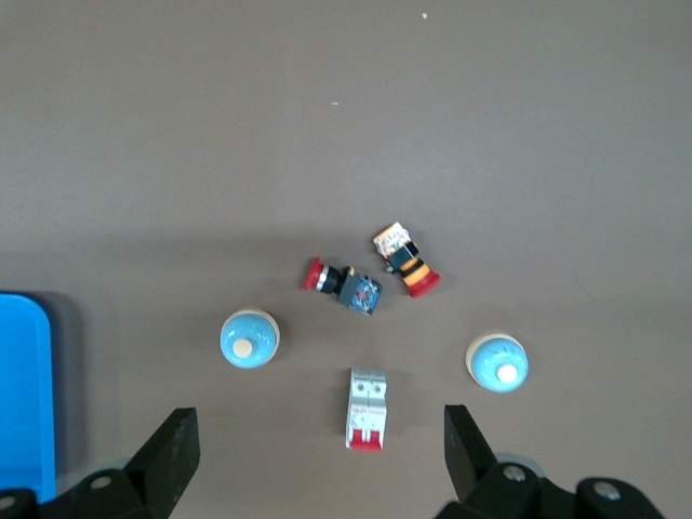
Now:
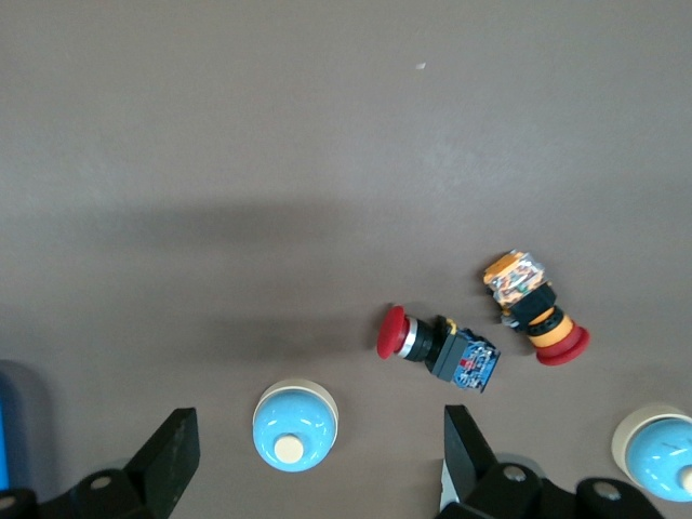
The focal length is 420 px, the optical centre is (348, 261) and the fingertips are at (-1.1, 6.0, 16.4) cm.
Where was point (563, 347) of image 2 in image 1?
[421, 284]
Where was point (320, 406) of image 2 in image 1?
[265, 323]
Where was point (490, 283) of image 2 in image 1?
[376, 242]
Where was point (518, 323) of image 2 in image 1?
[393, 269]
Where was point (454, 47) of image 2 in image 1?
[356, 91]
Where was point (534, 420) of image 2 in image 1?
[411, 339]
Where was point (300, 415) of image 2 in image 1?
[252, 329]
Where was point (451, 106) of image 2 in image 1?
[354, 129]
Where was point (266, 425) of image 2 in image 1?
[228, 335]
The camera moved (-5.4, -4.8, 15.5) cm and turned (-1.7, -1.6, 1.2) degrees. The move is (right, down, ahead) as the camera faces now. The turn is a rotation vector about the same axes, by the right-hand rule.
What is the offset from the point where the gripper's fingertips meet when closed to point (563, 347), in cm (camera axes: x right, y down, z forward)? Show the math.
Same point in image 1: (421, 284)
Lens distortion: small
Without the rotation = (421, 284) rotated by (1.7, 1.6, -1.2) degrees = (433, 270)
Parallax in x = 433 − 563 = -130 px
Pixels from centre = 433 − 348 = 85 px
Depth = (focal length × move right − pixels from centre × move ahead) ÷ parallax = (420 × (-5.4) − 85 × 15.5) ÷ (-130) = (-2268 − 1317.5) ÷ (-130) = -3585.5 ÷ (-130) = 27.6 cm
Right of the camera ≈ 14.3 cm
Down from the camera ≈ 5.7 cm
From the fingertips = (right, down, depth) − fingertips = (14.3, 5.7, 27.6) − (-1.1, 6.0, 16.4) = (15.4, -0.3, 11.2) cm
If I closed now, would that point be between the fingertips? no
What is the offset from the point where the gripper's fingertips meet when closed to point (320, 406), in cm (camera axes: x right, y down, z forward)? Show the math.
Same point in image 1: (265, 323)
Lens distortion: small
Without the rotation = (265, 323) rotated by (1.7, 1.6, -1.2) degrees = (279, 312)
Parallax in y = 312 − 406 = -94 px
Pixels from centre = 312 − 261 = 51 px
Depth = (focal length × move down − pixels from centre × move ahead) ÷ parallax = (420 × (-4.8) − 51 × 15.5) ÷ (-94) = (-2016 − 790.5) ÷ (-94) = -2806.5 ÷ (-94) = 29.9 cm
Right of the camera = (x − centre x) × depth ÷ focal length = (320 − 348) × 29.9 ÷ 420 = -2.0 cm
Down from the camera = (y − centre y) × depth ÷ focal length = (406 − 261) × 29.9 ÷ 420 = 10.3 cm
From the fingertips = (right, down, depth) − fingertips = (-2.0, 10.3, 29.9) − (-1.1, 6.0, 16.4) = (-0.9, 4.3, 13.5) cm
If I closed now, would that point be between the fingertips? no
